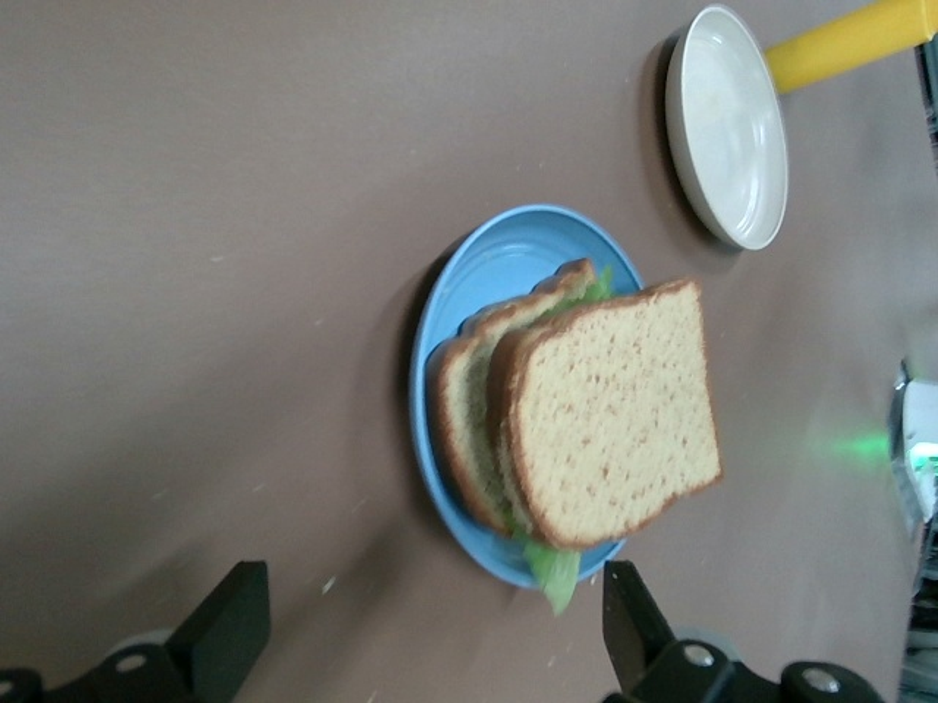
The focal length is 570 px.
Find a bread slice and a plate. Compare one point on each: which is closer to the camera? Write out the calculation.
Bread slice: pixel (604, 432), depth ~ 26.7 cm
Plate: pixel (522, 245), depth ~ 31.1 cm
Compare the depths: 26.7 < 31.1
Closer: bread slice
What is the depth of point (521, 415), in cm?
23.7
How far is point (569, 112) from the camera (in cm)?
36.4
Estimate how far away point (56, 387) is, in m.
0.177
